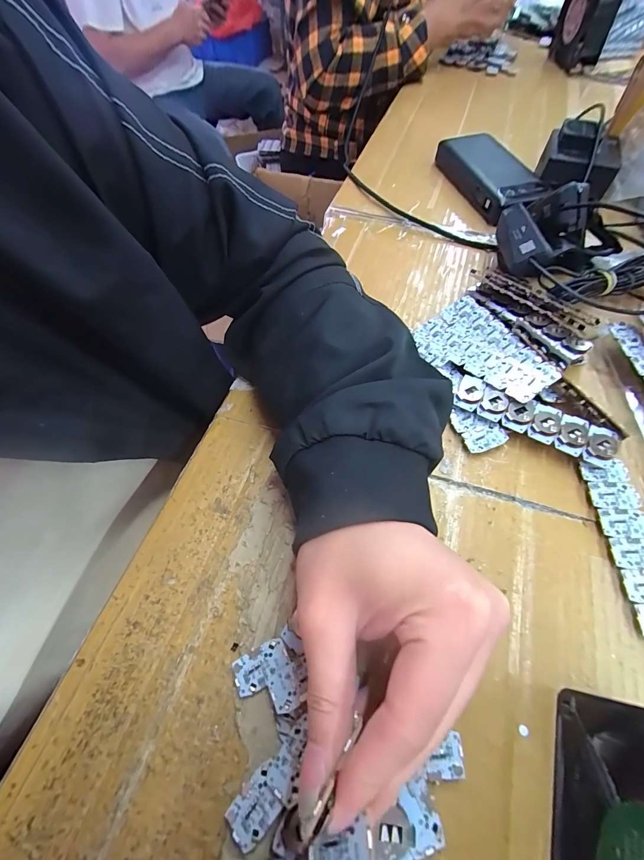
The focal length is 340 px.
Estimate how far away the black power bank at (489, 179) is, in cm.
41.1
